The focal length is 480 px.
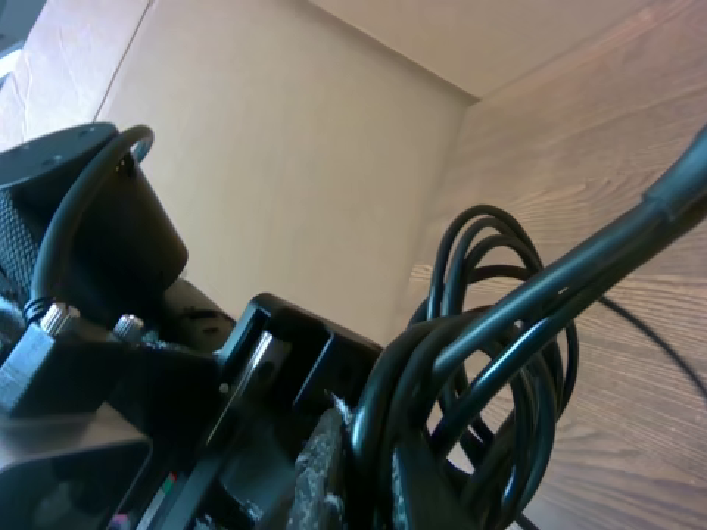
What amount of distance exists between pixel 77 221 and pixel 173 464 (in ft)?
0.258

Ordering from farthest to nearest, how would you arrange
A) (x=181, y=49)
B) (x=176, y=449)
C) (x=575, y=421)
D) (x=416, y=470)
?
(x=181, y=49) → (x=575, y=421) → (x=176, y=449) → (x=416, y=470)

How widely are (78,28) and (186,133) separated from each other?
0.820ft

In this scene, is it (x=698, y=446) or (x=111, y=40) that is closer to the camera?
(x=698, y=446)

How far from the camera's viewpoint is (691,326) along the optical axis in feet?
1.310

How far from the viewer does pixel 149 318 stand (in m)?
0.186

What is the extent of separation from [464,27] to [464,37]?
32 millimetres

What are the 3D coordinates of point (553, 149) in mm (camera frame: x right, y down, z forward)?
(297, -172, 689)

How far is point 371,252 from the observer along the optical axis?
3.310 ft

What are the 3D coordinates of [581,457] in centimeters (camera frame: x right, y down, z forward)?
(22.7, 19.2, 46.1)

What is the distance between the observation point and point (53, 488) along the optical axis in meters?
0.093

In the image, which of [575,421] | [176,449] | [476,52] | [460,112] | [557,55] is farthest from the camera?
[460,112]

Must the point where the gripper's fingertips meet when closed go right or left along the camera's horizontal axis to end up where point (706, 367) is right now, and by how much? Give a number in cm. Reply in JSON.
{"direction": "right", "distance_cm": 28.7}

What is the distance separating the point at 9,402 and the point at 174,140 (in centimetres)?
90.2

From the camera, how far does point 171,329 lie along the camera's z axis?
18.9 cm

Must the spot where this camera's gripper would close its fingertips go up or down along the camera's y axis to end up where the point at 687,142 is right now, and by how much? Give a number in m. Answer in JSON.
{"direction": "up", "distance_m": 0.162}

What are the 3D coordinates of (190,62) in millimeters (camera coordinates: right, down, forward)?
(-305, -382, 918)

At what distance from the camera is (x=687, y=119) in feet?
1.569

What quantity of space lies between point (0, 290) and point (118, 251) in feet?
0.130

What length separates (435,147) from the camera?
3.412ft

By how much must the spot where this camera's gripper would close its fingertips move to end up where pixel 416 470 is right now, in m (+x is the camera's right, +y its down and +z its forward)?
(0.003, -0.004, -0.025)

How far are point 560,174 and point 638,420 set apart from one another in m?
0.359

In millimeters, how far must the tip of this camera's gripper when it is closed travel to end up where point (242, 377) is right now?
65

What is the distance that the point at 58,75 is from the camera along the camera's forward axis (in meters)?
0.870

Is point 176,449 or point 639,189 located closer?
point 176,449

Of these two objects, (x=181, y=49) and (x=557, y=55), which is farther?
(x=181, y=49)

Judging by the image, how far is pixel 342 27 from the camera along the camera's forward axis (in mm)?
980
